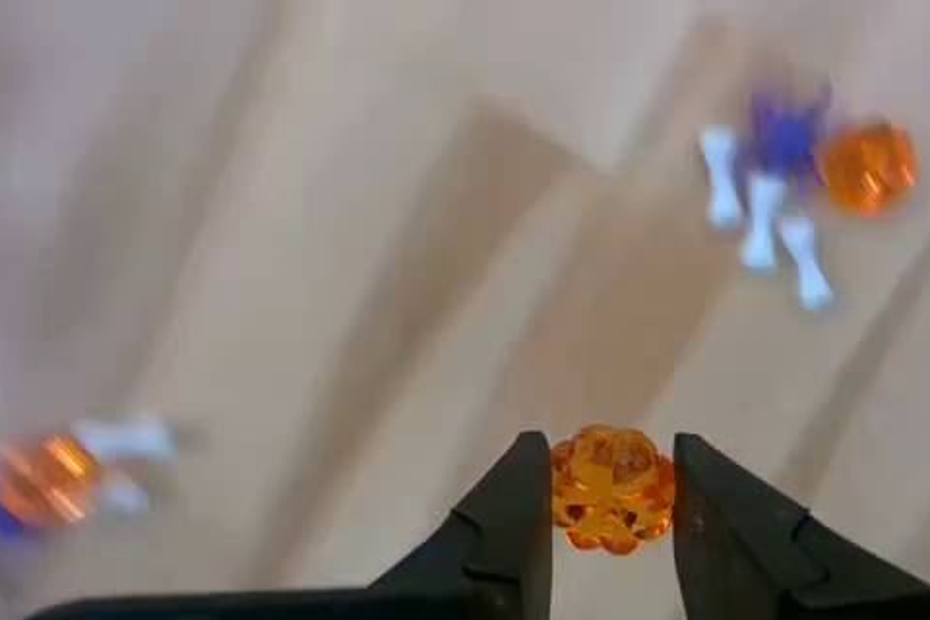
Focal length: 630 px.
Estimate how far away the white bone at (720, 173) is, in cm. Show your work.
Physical size ≈ 2.7 cm
Edges: (718, 126), (724, 226)
Apparent size = sqrt((724 - 718)^2 + (226 - 126)^2) = 100 px
Depth = focal length * physical size / apparent size = 630 * 2.7 / 100 = 17.0 cm
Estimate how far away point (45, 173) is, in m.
0.174
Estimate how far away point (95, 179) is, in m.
0.174
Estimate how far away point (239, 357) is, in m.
0.185
